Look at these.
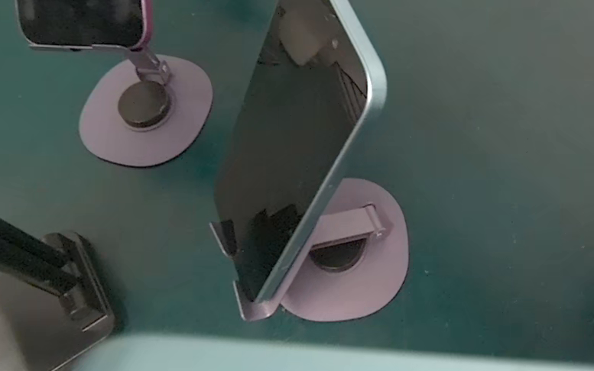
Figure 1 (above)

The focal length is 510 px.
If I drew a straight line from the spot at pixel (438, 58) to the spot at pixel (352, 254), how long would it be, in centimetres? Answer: Roughly 14.9 centimeters
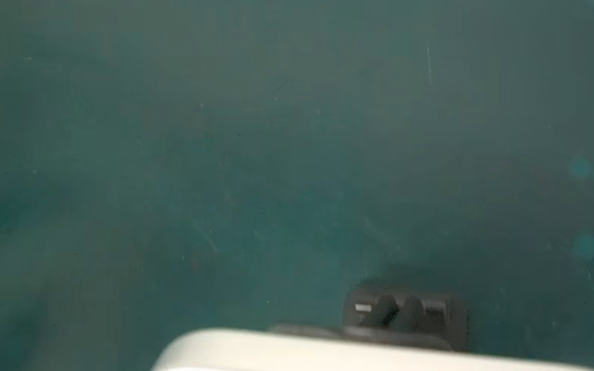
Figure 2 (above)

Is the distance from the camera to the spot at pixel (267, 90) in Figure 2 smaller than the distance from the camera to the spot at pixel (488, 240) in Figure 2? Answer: No
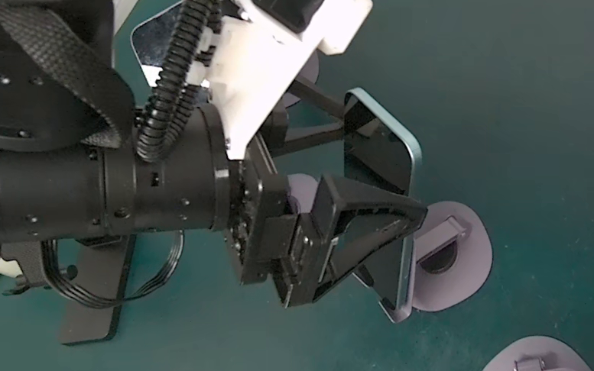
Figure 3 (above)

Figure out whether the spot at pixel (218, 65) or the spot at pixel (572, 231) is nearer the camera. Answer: The spot at pixel (218, 65)
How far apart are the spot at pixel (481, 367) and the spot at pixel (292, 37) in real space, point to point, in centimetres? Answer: Roughly 25.6 centimeters
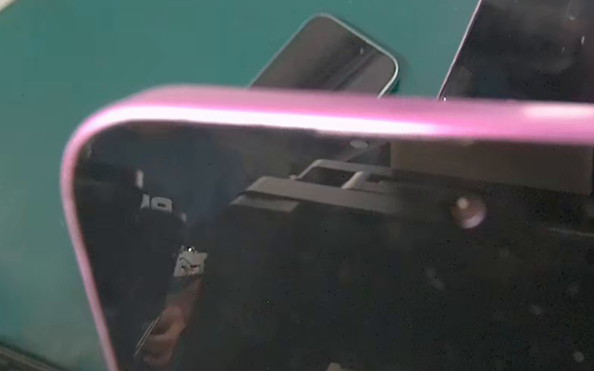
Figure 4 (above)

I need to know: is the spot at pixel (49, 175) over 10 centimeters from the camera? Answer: Yes
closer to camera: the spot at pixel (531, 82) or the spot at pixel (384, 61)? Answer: The spot at pixel (531, 82)
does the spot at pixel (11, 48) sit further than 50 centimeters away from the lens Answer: No
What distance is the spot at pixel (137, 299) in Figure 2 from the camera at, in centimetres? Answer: Roughly 34.7 centimeters
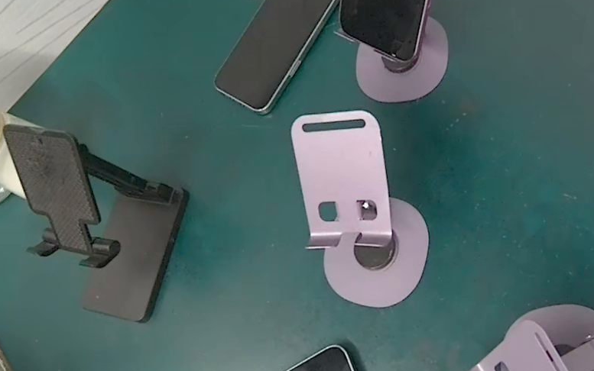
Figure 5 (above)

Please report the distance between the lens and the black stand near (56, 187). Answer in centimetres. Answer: Roughly 41.8 centimeters
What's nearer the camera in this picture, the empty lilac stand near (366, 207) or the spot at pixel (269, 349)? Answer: The empty lilac stand near (366, 207)
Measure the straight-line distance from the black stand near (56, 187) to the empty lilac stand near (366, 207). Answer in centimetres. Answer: Roughly 23.3 centimeters
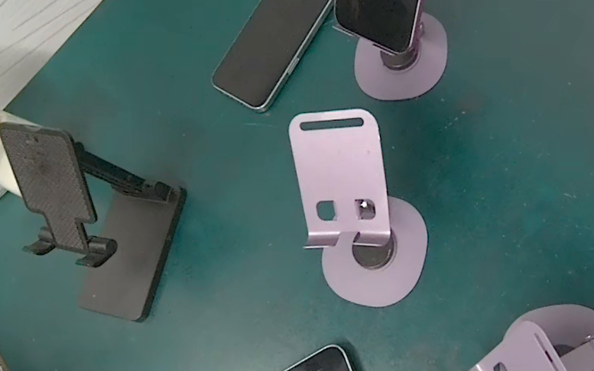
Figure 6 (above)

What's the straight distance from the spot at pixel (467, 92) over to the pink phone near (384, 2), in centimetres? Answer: Roughly 10.1 centimeters
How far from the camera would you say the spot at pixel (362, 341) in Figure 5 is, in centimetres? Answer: Roughly 38.1 centimeters
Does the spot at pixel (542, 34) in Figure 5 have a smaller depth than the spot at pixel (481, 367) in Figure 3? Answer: No
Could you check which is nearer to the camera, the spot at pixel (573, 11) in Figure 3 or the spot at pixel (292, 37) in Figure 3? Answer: The spot at pixel (292, 37) in Figure 3
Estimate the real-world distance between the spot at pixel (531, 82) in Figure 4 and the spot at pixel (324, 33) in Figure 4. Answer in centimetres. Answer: Roughly 18.6 centimeters
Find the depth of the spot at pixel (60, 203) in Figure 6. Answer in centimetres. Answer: Roughly 41.9 centimeters
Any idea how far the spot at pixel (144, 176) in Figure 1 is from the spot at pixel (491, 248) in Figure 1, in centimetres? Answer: Roughly 21.8 centimeters
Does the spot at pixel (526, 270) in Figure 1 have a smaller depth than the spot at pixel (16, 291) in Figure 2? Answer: Yes
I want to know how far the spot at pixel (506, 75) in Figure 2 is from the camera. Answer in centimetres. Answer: Roughly 30.7 centimeters
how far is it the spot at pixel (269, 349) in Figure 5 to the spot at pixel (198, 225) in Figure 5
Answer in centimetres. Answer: Roughly 12.7 centimeters
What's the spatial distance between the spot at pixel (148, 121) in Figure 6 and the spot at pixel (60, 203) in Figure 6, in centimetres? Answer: Roughly 14.6 centimeters
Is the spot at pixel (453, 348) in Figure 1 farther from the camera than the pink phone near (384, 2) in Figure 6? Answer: No
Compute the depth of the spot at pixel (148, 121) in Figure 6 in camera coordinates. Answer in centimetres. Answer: Roughly 54.2 centimeters
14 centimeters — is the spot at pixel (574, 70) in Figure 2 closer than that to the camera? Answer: No
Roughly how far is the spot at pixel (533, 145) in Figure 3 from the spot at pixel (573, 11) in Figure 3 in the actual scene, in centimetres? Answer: Roughly 13.1 centimeters
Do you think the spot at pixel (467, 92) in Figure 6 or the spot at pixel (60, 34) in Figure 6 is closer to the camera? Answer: The spot at pixel (467, 92) in Figure 6
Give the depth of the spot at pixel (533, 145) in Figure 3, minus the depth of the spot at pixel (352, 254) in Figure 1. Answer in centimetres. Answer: 10.5 centimeters
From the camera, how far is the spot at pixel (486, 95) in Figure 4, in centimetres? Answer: Roughly 18.5 centimeters
